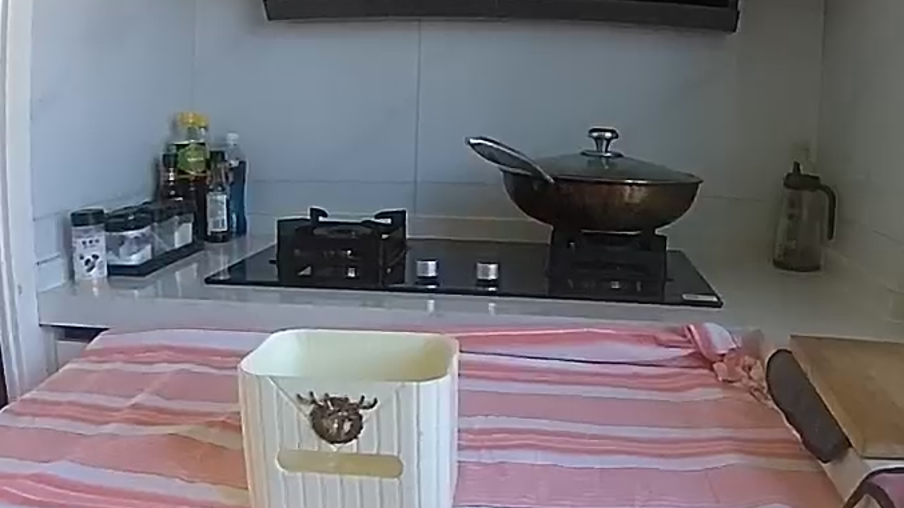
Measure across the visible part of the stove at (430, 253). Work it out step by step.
Physical size ≈ 69.1 cm
Endpoints: (274, 246), (696, 267)
Size in the image = √((696 - 274)² + (267 - 246)²) = 423 px
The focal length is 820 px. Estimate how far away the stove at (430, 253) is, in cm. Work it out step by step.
Depth = focal length · physical size / size in the image = 820 · 69.1 / 423 = 134.0 cm
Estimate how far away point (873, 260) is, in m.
1.193
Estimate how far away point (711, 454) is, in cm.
76.2
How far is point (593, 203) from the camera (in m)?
1.179
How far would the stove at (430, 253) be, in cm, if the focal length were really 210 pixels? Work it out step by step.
Depth = focal length · physical size / size in the image = 210 · 69.1 / 423 = 34.3 cm
